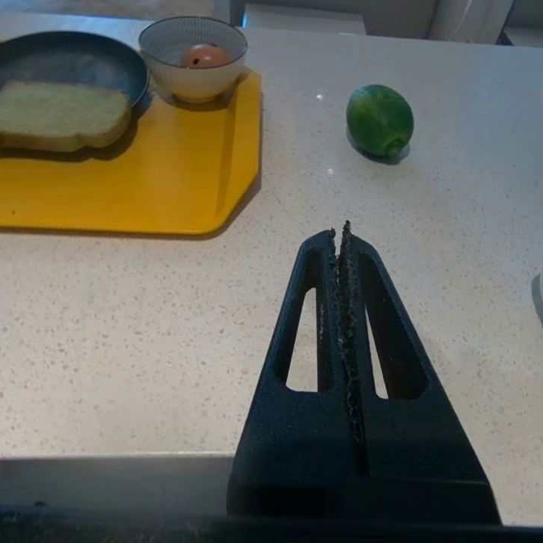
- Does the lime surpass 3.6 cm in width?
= yep
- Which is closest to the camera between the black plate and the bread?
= bread
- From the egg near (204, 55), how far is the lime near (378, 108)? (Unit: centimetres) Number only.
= 20.5
